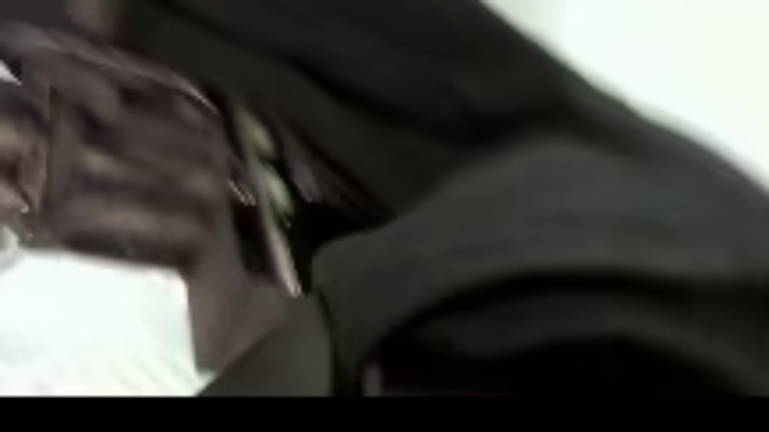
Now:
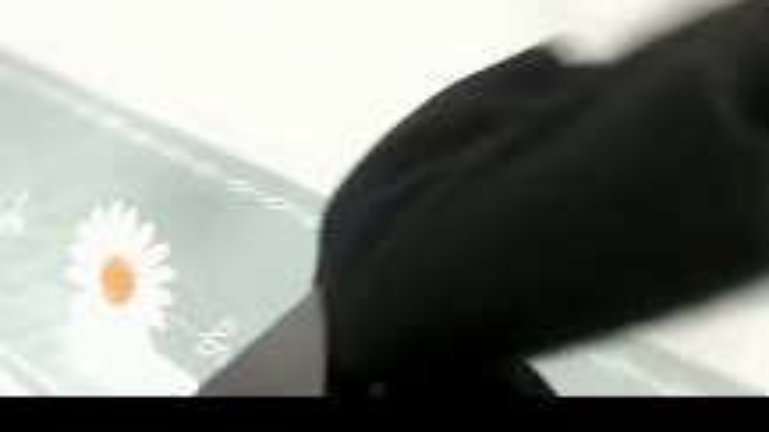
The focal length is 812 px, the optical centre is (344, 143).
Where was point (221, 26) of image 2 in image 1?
out of view
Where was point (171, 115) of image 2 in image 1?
out of view
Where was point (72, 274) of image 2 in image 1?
out of view
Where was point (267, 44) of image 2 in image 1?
out of view
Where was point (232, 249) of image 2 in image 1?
out of view
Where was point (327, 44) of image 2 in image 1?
out of view
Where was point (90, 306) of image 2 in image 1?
out of view
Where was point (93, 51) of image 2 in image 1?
out of view
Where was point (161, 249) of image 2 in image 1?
out of view
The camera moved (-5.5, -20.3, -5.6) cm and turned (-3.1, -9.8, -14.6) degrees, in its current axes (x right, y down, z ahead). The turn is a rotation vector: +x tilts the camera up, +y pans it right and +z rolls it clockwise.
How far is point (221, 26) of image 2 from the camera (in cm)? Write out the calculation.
Match in image 1: out of view, so can't triangulate
Depth by eye: about 60.7 cm
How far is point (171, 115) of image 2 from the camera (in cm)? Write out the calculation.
Match in image 1: out of view, so can't triangulate
Depth by eye: about 63.6 cm
